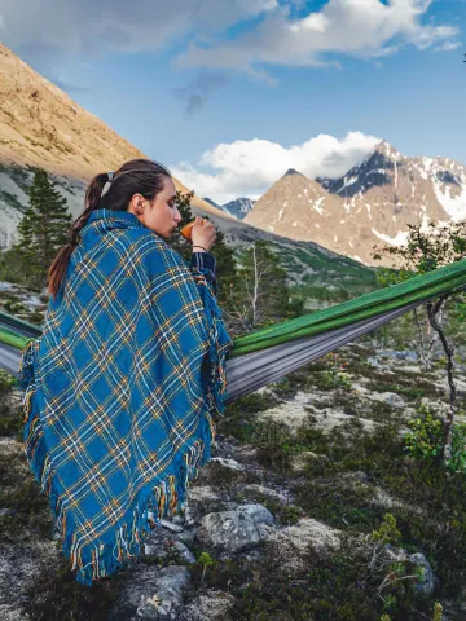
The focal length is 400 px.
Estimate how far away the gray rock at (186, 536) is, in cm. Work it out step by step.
Edge pixels: (174, 537), (196, 537)
Physical size ~ 26.0 cm
Apparent size = 196 - 174 = 22 px
Depth = focal length * physical size / apparent size = 400 * 26.0 / 22 = 472.7 cm
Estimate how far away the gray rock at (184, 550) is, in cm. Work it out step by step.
Edge pixels: (175, 540), (192, 563)
Physical size ~ 31.2 cm
Apparent size = sqrt((192 - 175)**2 + (563 - 540)**2) = 29 px
Depth = focal length * physical size / apparent size = 400 * 31.2 / 29 = 430.3 cm
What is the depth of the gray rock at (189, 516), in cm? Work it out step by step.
Edge pixels: (188, 503), (190, 526)
Physical size ~ 29.5 cm
Apparent size = sqrt((190 - 188)**2 + (526 - 503)**2) = 23 px
Depth = focal length * physical size / apparent size = 400 * 29.5 / 23 = 513.0 cm
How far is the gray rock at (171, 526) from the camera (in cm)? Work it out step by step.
Edge pixels: (161, 520), (182, 531)
Physical size ~ 29.7 cm
Apparent size = sqrt((182 - 161)**2 + (531 - 520)**2) = 24 px
Depth = focal length * physical size / apparent size = 400 * 29.7 / 24 = 495.0 cm
